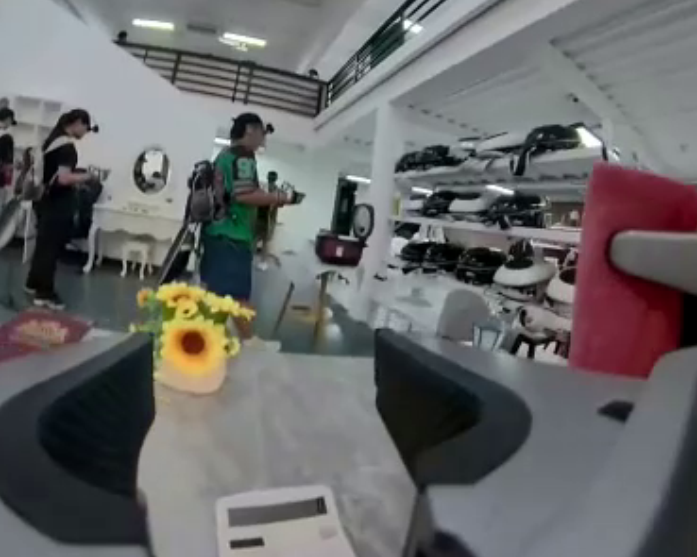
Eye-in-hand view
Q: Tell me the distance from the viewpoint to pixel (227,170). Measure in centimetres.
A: It's roughly 131.0 centimetres from the lens.
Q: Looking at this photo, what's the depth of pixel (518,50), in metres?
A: The depth is 1.564 metres.
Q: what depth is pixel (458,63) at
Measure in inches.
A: Depth: 73.7 inches.
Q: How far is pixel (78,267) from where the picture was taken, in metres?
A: 2.246 metres from the camera.
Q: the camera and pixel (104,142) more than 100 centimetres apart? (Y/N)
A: Y
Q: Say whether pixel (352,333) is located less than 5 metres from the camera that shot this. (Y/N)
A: Y
